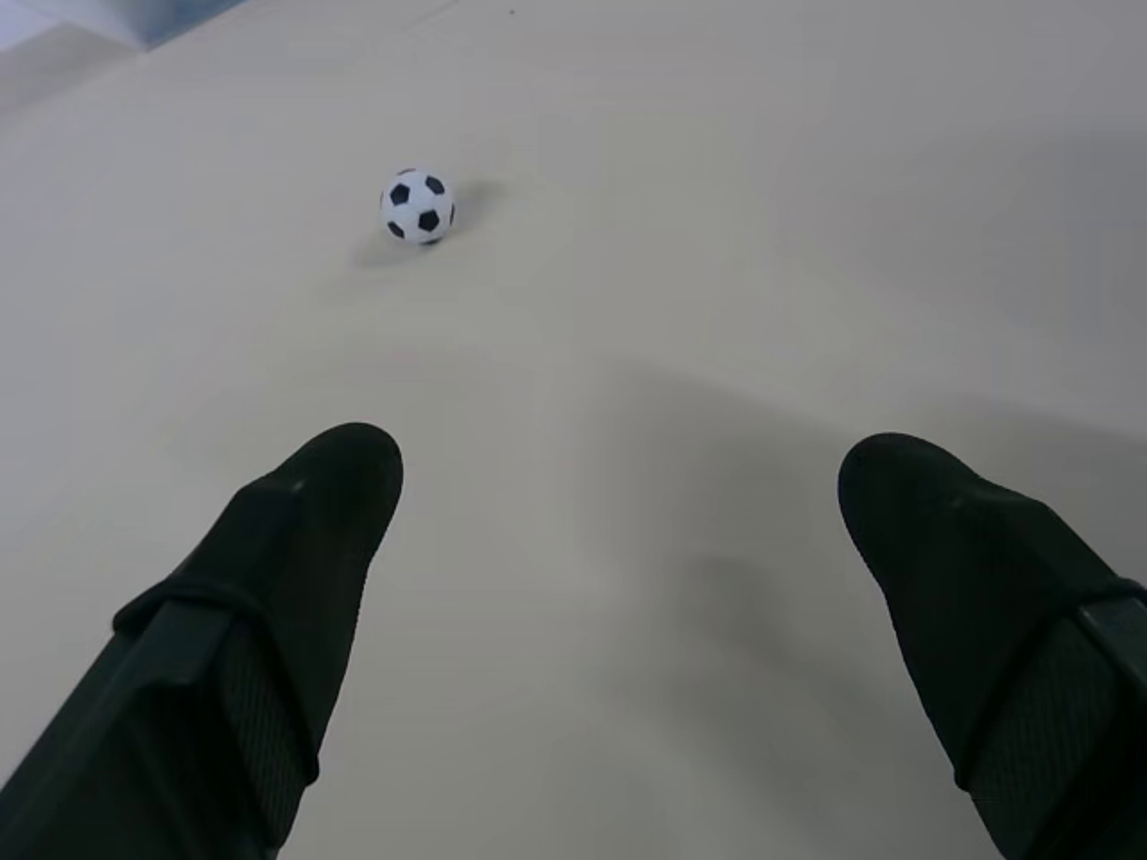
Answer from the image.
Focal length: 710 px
Compute the depth of the ball located at <416, 205> in camera coordinates. In centimeters, please. Number only. 24.5
Any idea how wide the ball located at <416, 205> is (centimeters)? Number only. 2.7
